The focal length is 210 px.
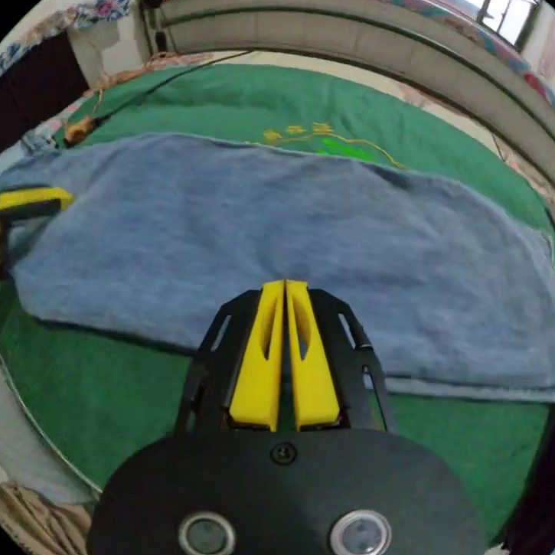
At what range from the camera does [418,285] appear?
0.25 metres

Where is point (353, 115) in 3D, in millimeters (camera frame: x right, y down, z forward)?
(158, -355, 379)

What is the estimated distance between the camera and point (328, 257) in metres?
0.26

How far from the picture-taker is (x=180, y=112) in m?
0.42

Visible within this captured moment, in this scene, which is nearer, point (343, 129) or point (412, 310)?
point (412, 310)

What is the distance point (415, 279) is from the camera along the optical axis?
25.3 centimetres

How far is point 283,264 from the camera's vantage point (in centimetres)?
25.5

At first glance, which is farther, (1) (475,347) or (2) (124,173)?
(2) (124,173)

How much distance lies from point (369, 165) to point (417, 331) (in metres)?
0.27

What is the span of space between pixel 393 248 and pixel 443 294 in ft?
0.32

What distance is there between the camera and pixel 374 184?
0.30 metres

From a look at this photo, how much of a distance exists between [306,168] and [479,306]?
34.6 centimetres

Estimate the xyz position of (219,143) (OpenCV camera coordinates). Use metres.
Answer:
(-0.108, -0.244, 0.346)

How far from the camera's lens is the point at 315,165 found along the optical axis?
319 millimetres

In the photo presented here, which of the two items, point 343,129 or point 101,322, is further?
point 343,129

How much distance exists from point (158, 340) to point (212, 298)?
80 mm

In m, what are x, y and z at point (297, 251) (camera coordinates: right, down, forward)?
(0.024, -0.032, 0.264)

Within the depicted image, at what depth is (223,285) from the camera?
0.25 metres

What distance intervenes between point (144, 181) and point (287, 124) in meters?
0.29

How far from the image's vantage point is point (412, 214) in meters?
0.29

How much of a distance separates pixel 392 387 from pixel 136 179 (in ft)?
1.64
